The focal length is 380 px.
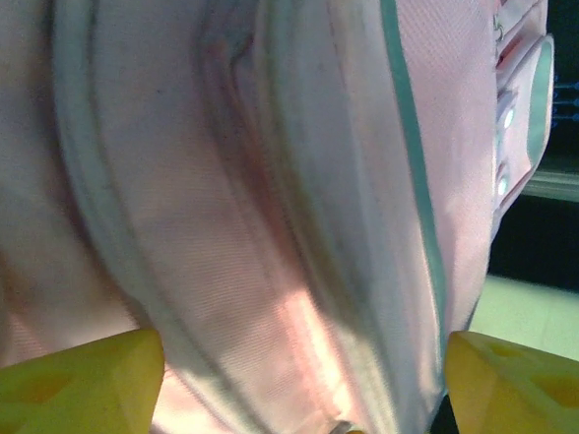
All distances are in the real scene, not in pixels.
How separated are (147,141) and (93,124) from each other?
0.012 meters

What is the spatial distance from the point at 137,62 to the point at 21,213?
43mm

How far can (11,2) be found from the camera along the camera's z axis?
8.0 cm

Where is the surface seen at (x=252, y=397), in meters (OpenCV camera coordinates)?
(-0.012, 0.057, 0.122)

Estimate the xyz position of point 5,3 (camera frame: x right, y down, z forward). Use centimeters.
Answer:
(-5.9, -4.4, 7.9)

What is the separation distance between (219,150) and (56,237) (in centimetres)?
4.4

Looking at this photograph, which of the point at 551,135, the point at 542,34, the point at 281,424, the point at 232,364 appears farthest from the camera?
the point at 551,135

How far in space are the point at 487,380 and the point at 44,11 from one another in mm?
119

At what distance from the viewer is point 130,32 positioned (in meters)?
0.088

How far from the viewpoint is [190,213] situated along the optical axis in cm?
10.0

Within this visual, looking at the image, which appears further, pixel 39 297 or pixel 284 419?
pixel 284 419

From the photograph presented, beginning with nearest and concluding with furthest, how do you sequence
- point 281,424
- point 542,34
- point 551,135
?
point 281,424 < point 542,34 < point 551,135

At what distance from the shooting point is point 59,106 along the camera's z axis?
3.33 inches

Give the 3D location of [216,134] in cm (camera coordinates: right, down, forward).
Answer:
(-1.9, -2.1, 9.9)

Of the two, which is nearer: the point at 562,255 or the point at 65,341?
the point at 65,341

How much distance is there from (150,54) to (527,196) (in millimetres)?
891

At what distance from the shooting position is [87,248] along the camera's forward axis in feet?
0.306

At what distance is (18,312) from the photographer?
0.296 feet

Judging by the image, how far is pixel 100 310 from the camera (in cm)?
9.8

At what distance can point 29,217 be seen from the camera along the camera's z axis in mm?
87

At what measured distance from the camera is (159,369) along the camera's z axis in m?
0.093

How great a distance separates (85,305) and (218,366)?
0.129ft
